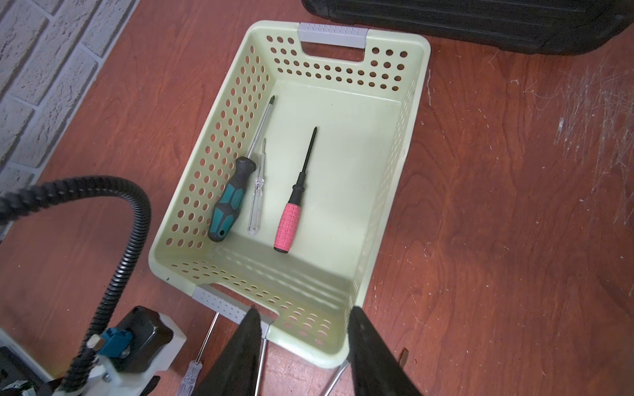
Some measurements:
Q1. State whether the gripper appears to the left or right of the teal-handled screwdriver at <225, 209> in the photo.
A1. Right.

Q2. left or right: which way does the teal-handled screwdriver at <225, 209> go to reach the pale green bin at <357, 99>?
A2. Right.

Q3. Is the pale green bin at <357, 99> down or up from the teal-handled screwdriver at <225, 209>, going by the image?
A3. Up.

